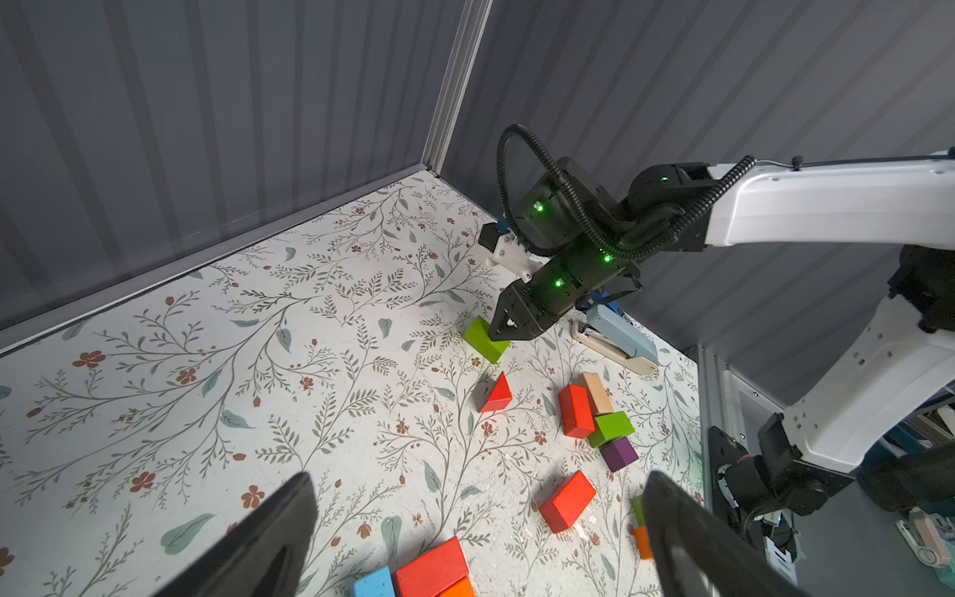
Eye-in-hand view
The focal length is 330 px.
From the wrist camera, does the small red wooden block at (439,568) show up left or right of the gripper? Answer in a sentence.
The lateral correction needed for the small red wooden block at (439,568) is to the left.
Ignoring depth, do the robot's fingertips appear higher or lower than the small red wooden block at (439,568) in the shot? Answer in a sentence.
In the shot, the robot's fingertips appear higher than the small red wooden block at (439,568).
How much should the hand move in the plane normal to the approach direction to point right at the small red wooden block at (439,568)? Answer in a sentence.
In the gripper frame, pointing the fingers straight at the small red wooden block at (439,568) calls for a shift of 0.032 meters left and 0.231 meters down.
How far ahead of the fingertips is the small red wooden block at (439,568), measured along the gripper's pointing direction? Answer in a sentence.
Only counting the approach direction, the small red wooden block at (439,568) is forward of the fingertip plane by 0.093 meters.
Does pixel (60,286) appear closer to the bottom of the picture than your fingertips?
No.
